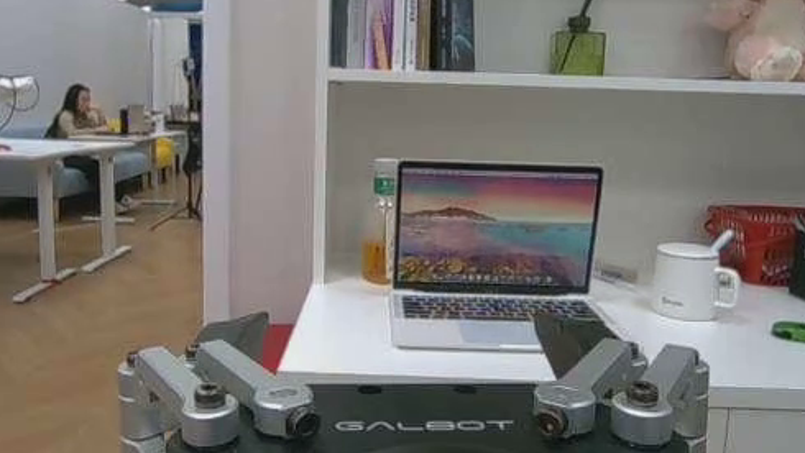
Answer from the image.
Can you estimate how wide the laptop at pixel [493, 240] actually is in millimetres? A rough figure will do. around 294 mm
